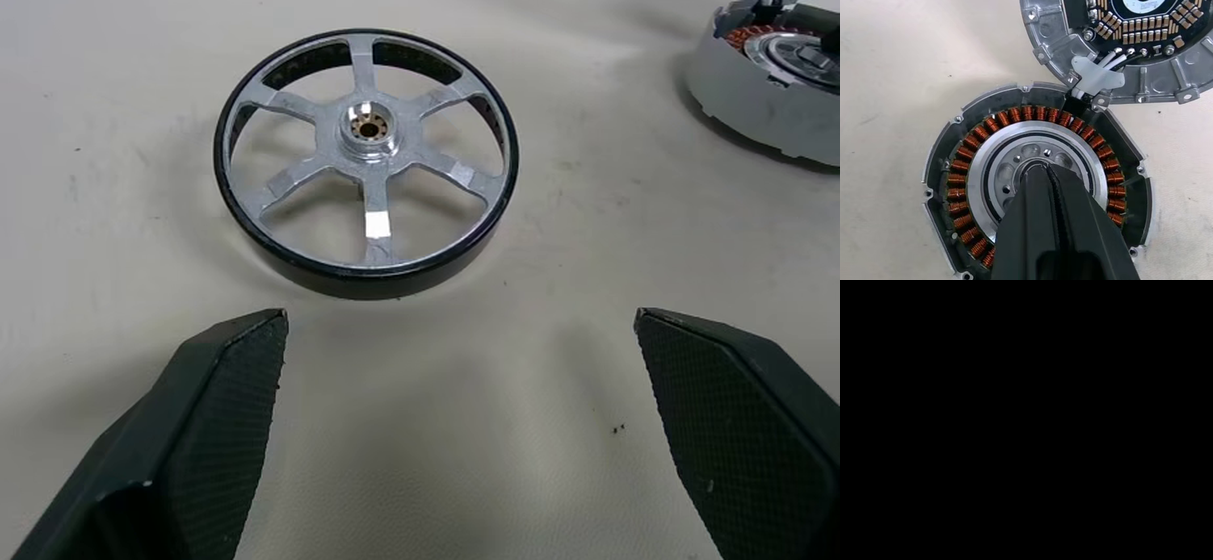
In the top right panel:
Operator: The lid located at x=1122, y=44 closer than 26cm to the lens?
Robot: yes
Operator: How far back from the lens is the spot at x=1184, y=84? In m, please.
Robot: 0.10
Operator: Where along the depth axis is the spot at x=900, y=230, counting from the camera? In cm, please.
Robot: 12
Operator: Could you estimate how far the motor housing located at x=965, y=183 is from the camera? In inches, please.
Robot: 4
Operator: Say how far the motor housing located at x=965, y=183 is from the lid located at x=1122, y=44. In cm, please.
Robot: 9
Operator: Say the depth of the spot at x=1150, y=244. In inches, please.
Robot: 5
